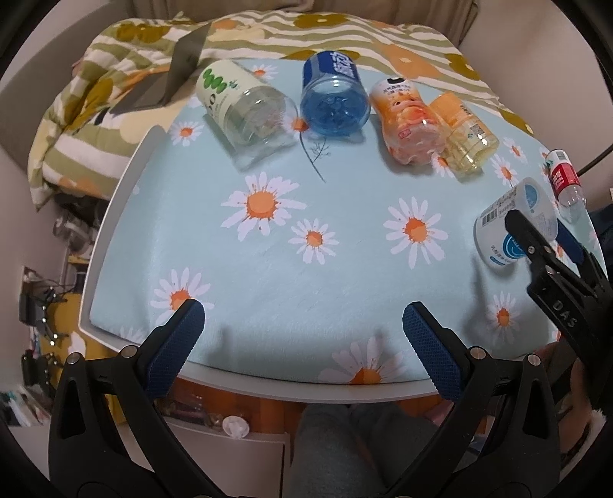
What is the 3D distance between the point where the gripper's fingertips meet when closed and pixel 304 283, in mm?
37

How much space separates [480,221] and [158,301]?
29.5 centimetres

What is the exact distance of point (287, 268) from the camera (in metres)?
0.17

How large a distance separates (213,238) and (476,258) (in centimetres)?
23.6

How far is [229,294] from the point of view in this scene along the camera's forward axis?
0.527ft

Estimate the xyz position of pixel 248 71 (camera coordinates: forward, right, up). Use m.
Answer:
(0.179, -0.053, 0.153)

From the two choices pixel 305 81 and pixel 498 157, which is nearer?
pixel 305 81

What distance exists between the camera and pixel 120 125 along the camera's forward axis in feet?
1.55

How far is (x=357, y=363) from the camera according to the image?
14.4cm

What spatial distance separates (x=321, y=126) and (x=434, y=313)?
196 mm

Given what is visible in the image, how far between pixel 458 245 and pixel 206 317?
0.728 feet

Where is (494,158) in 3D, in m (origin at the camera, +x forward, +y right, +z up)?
(0.242, 0.269, 0.107)

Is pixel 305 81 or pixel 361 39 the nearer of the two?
pixel 305 81

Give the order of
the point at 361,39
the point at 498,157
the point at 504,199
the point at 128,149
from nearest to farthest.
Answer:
the point at 504,199
the point at 498,157
the point at 128,149
the point at 361,39

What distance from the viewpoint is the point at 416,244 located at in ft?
0.60

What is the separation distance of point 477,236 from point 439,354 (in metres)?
0.17

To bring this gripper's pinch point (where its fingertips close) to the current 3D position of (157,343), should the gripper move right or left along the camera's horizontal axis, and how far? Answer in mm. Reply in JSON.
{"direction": "left", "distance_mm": 55}

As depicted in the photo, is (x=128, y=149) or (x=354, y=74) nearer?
(x=354, y=74)

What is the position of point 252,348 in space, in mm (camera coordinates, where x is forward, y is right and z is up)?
(146, -36, -78)

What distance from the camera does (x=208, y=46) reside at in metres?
0.63

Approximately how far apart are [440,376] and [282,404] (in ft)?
2.80

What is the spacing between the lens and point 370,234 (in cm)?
18.6

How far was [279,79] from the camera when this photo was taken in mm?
265

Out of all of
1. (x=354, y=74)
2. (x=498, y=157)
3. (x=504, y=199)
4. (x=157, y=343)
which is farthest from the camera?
(x=498, y=157)

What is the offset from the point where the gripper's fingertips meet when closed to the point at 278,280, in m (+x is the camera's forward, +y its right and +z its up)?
(0.037, -0.019, 0.001)

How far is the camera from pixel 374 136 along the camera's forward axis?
0.755 feet

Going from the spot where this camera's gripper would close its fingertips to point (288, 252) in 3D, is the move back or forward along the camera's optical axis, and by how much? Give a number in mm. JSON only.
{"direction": "forward", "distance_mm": 46}
